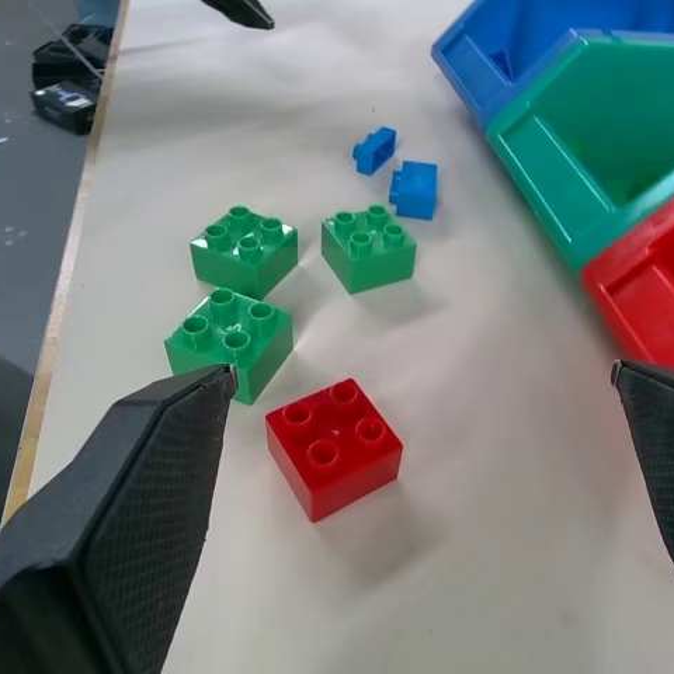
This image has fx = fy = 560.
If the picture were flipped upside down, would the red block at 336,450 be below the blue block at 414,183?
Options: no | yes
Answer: no
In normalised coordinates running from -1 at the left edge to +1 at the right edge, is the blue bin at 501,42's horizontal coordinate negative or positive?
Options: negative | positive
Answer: positive
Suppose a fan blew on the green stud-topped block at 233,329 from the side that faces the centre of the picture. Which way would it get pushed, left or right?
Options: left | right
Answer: left
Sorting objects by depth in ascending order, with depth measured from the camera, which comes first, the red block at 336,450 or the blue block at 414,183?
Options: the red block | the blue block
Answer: the red block
